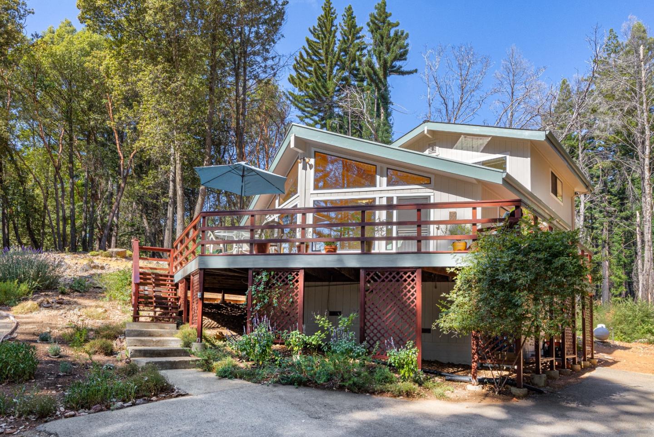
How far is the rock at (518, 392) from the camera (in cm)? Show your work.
Edges: (509, 390), (528, 392)
True span: about 30.5 cm
Span in the image = sqrt((528 - 509)^2 + (392 - 390)^2) = 19 px
Focal length: about 480 px
Distance from the camera = focal length * true span / span in the image = 480 * 30.5 / 19 = 770.5 cm
